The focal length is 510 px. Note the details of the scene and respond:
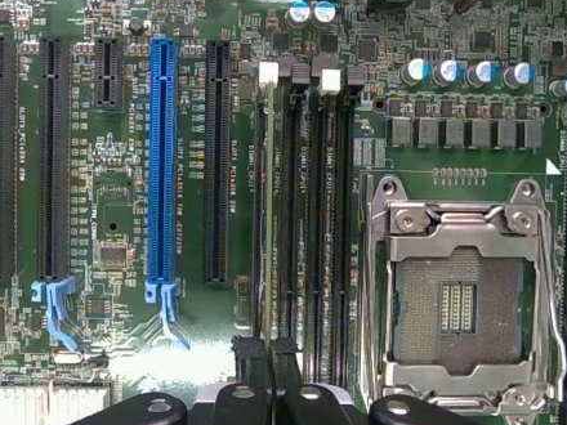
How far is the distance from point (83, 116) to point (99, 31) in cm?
3.3

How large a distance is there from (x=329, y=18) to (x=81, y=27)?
0.094m

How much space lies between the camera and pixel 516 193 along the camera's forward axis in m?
0.208

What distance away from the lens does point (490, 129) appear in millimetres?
201

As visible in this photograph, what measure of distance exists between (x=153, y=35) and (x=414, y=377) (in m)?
0.166

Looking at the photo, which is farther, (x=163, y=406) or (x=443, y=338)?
(x=443, y=338)

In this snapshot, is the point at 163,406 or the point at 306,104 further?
the point at 306,104

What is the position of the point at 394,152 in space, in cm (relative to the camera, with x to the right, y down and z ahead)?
(4.3, -2.4, 20.2)

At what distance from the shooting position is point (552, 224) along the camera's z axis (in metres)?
0.211

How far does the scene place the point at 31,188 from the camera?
7.35 inches

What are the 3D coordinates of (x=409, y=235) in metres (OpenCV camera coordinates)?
(0.048, 0.009, 0.200)

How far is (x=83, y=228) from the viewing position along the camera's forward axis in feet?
0.623

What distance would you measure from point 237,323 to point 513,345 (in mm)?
110

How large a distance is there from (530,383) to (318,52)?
0.507 ft

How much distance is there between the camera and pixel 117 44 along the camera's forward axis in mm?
183

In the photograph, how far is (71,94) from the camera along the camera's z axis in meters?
0.186

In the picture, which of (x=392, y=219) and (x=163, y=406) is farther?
(x=392, y=219)

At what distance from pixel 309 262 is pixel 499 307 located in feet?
0.254

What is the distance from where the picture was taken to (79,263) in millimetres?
191

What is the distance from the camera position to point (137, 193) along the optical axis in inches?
7.54

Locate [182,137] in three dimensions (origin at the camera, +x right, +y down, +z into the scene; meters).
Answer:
(-0.039, -0.029, 0.192)
